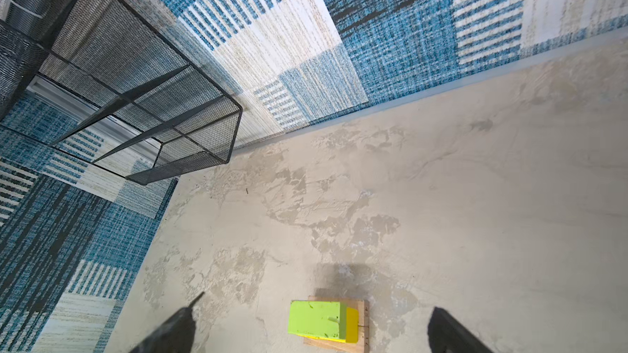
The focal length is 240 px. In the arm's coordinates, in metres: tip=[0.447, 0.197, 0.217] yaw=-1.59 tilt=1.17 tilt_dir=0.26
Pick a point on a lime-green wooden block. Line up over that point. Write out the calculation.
Lime-green wooden block: pixel (316, 319)
Where the gripper would land: (420, 351)
Offset right in the image ~ -0.080 m
Offset up in the image ~ 0.025 m
Image right, in the arm's axes = (cos(yaw), sin(yaw)) = (cos(-1.59), sin(-1.59)) = (-0.019, -1.000)
Image up, in the arm's axes = (-sin(yaw), cos(yaw)) = (1.000, -0.019)
Move = offset right * image right + offset up * image up = -0.080 * (-0.019, -1.000) + 0.025 * (1.000, -0.019) = (0.027, 0.080) m
New position = tip + move = (0.447, 0.197) + (0.027, 0.080) = (0.474, 0.277) m
Distance to move = sqrt(0.027**2 + 0.080**2) = 0.084 m
Lined up before the move (within 0.02 m)? 0.084 >= 0.02, so no
